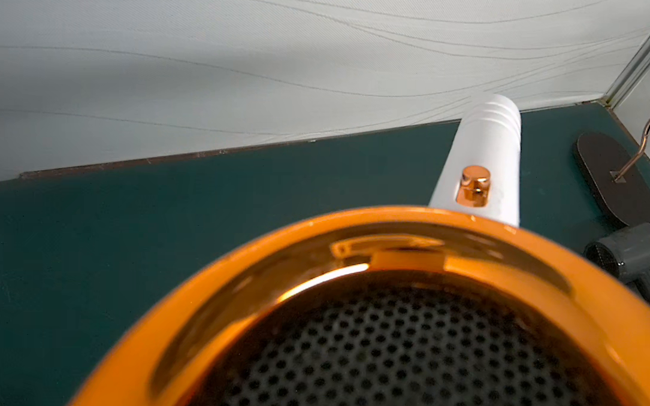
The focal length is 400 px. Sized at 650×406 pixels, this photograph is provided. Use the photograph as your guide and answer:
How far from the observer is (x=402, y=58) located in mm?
605

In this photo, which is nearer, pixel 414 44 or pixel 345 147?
pixel 414 44

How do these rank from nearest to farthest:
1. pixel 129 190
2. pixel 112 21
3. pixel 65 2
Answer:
pixel 65 2 < pixel 112 21 < pixel 129 190

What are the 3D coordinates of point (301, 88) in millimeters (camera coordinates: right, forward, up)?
(-31, 605, 161)

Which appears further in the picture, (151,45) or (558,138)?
(558,138)

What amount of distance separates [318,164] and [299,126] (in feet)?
0.218

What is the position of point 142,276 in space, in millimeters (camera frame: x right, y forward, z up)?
(-222, 575, -83)

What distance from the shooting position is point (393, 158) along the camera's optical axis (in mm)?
697

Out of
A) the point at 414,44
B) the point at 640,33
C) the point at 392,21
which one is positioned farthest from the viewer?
the point at 640,33

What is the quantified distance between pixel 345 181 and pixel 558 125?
18.84 inches

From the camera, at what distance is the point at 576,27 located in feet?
2.103

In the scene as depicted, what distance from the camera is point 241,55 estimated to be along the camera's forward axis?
0.530 m

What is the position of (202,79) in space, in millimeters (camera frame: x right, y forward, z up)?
(-153, 545, 151)

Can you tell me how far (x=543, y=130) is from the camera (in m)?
0.758

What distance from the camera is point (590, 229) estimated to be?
2.103ft

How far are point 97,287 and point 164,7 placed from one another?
0.328 metres

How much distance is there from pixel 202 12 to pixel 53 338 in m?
0.385

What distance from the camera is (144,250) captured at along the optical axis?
23.34 inches

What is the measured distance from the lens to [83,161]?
2.004ft

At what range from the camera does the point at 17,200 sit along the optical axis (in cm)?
61.9

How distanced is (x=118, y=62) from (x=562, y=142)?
755mm

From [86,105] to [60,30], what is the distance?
0.103 meters

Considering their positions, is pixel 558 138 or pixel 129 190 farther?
pixel 558 138
